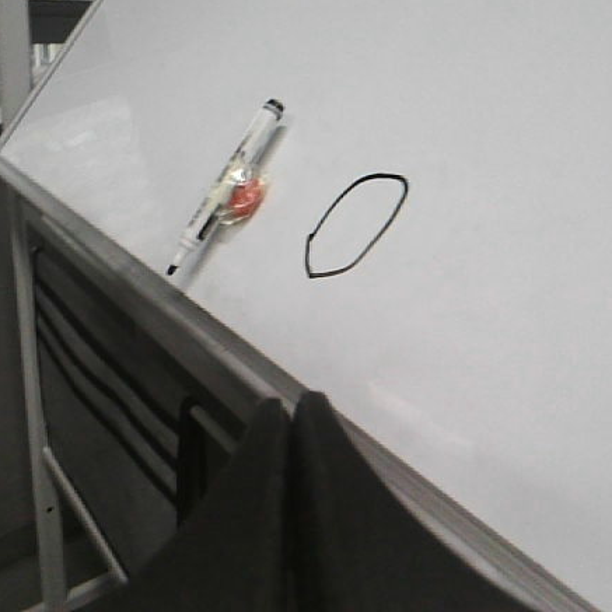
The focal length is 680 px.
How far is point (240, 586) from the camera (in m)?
0.064
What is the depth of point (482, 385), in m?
0.305
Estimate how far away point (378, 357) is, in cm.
34.7
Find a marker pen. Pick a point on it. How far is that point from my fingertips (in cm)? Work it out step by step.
Where the fingertips would meet: at (296, 447), depth ≈ 11.7 cm
Marker pen: at (238, 170), depth ≈ 46.0 cm
Forward = object depth - fingertip depth = 46.0 - 11.7 = 34.3 cm
Right of the fingertips ≈ -3.7 cm
Down from the fingertips ≈ -9.3 cm
Distance = sqrt(forward^2 + right^2 + down^2) = sqrt(34.3^2 + (-3.7)^2 + (-9.3)^2) = 35.7 cm
